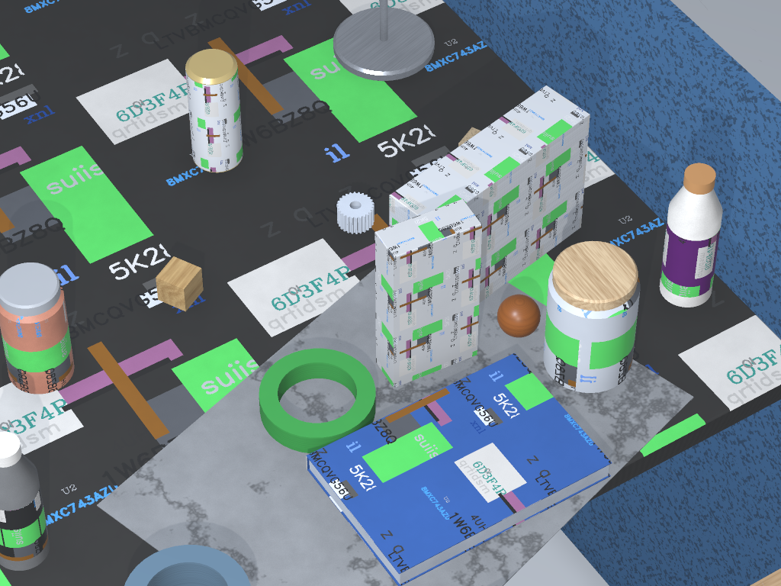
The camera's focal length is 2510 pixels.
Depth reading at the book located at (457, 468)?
About 2.35 metres.

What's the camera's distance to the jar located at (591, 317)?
About 2.35 metres.

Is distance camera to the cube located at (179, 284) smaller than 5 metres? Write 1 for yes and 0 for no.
1

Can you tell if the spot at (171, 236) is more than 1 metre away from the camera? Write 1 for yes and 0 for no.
1

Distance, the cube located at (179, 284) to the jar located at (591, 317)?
About 0.42 metres.

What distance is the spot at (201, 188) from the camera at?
About 2.63 metres.

